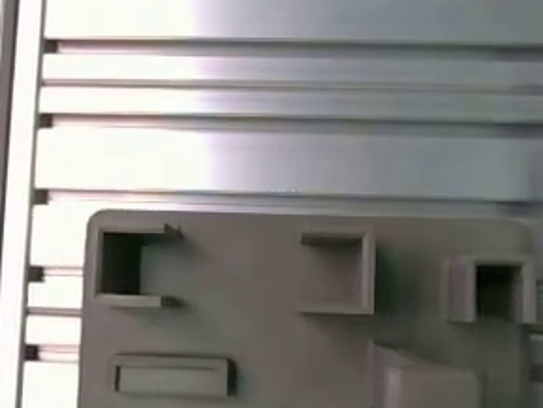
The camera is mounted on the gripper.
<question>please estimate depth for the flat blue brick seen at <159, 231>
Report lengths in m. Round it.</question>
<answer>Can't see any flat blue brick.</answer>
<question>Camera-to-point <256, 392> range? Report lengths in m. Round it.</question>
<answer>0.35</answer>
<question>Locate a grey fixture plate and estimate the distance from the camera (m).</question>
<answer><273, 311>, 0.36 m</answer>
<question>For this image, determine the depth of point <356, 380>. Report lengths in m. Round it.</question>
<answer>0.35</answer>
